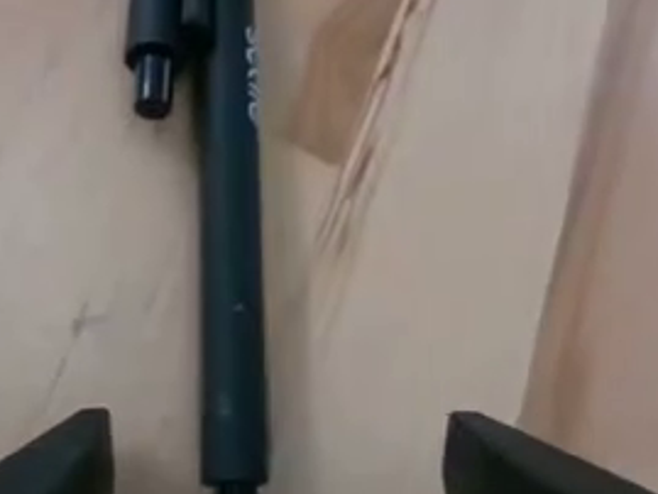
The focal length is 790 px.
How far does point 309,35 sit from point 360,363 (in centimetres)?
6.0

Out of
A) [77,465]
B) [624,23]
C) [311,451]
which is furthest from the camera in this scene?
[624,23]

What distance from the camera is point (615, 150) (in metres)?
0.166

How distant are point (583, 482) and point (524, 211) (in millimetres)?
74

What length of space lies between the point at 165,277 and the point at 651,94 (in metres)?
0.114

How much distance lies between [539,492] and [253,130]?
7.1 centimetres

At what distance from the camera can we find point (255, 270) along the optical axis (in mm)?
119

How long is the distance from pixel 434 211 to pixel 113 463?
7.1 cm

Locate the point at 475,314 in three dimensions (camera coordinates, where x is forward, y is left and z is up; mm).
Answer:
(137, -24, -12)

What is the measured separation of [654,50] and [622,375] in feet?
0.250

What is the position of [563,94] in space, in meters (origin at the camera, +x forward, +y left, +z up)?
(0.166, -0.045, 0.030)

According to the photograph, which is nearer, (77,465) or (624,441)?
(77,465)

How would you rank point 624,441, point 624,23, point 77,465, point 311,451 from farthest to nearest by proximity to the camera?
point 624,23 → point 624,441 → point 311,451 → point 77,465

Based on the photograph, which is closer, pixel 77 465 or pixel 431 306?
pixel 77 465

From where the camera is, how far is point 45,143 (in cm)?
11.7

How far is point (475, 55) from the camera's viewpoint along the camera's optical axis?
0.527 ft

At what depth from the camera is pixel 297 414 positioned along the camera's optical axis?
0.383 feet

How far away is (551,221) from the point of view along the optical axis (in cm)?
15.2

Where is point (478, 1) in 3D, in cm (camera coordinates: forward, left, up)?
(16.7, -2.9, 4.8)

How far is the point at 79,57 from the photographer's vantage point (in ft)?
0.408

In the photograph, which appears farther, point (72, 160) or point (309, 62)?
point (309, 62)

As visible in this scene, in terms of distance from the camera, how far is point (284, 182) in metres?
0.131

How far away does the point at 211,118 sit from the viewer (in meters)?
0.127
